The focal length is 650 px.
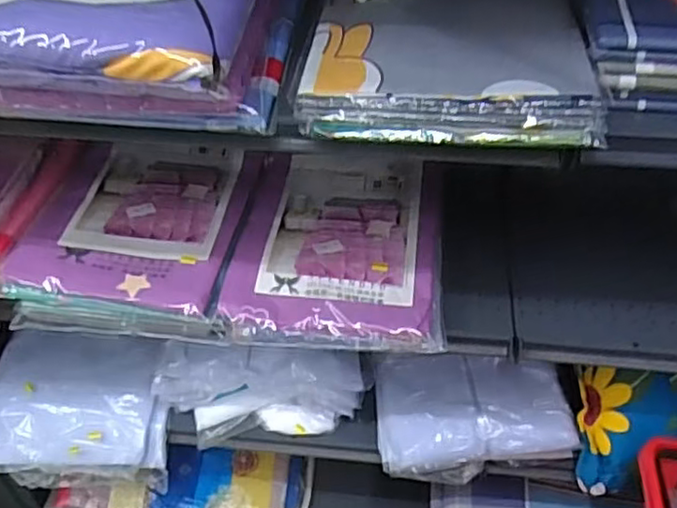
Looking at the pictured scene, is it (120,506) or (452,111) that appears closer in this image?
(452,111)

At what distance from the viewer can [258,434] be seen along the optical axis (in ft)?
3.751

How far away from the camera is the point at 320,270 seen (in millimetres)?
879

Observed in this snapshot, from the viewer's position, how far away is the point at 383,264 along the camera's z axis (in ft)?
2.906

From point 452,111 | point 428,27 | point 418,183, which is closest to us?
point 452,111

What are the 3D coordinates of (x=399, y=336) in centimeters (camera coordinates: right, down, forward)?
(7.7, 10.5, 81.7)

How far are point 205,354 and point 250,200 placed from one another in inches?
11.51

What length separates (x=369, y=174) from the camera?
1015mm

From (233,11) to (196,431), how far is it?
77.8 cm

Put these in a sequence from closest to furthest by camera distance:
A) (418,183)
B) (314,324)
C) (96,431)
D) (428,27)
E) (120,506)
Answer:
(428,27) → (314,324) → (418,183) → (96,431) → (120,506)

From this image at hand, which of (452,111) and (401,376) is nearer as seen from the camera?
(452,111)

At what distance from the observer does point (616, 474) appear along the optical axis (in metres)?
1.040

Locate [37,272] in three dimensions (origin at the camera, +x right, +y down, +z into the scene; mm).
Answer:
(-394, 24, 847)

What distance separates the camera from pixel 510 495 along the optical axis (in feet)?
4.266

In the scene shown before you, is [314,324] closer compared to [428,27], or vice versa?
[428,27]

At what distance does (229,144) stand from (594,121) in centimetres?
59.1

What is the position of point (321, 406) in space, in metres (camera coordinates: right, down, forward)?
(-0.030, 0.263, 1.122)

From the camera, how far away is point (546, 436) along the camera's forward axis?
1.055 metres

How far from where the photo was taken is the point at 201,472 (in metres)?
1.422

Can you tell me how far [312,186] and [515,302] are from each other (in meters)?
0.347

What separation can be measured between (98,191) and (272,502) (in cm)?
77.0

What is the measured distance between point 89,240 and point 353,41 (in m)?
0.472

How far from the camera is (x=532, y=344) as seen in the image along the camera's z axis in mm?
877
